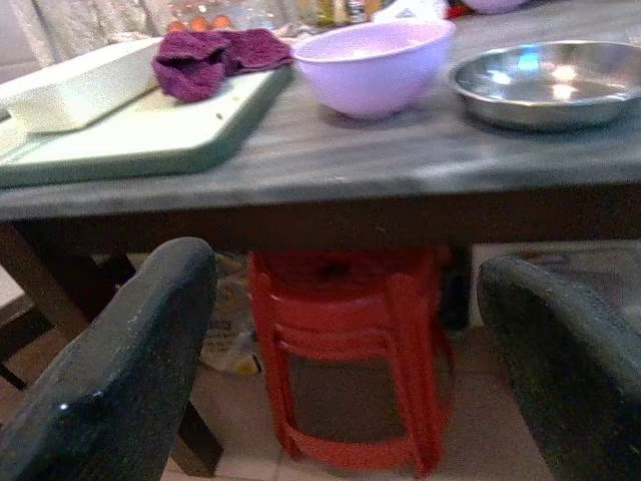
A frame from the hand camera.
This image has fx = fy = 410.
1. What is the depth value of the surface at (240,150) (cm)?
37.2 cm
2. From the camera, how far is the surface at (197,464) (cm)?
81.8 cm
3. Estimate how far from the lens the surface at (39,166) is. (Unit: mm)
374 mm
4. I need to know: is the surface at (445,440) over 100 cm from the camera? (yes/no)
no
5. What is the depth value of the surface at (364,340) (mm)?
570 mm
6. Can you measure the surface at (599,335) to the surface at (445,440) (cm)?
88.8 cm
